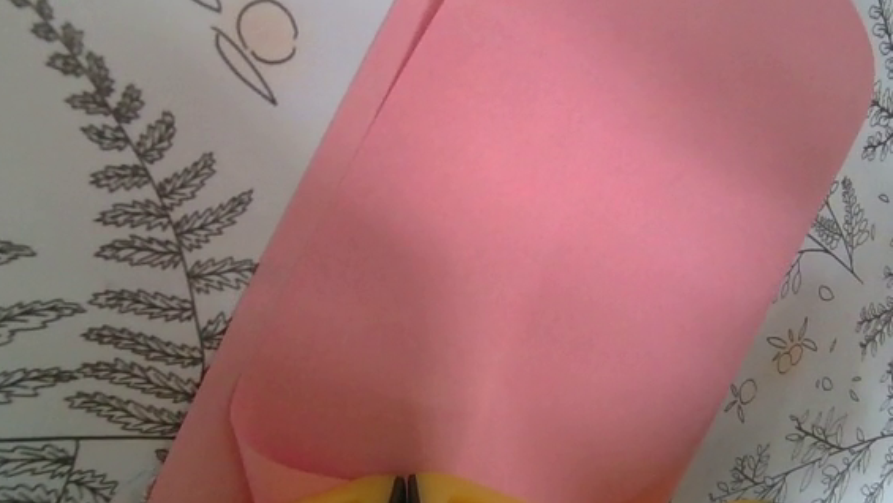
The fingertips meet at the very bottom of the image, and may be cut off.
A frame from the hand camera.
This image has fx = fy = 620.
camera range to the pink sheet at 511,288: 9.6 cm
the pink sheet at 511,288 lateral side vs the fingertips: right
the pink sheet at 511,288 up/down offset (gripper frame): up 2.8 cm
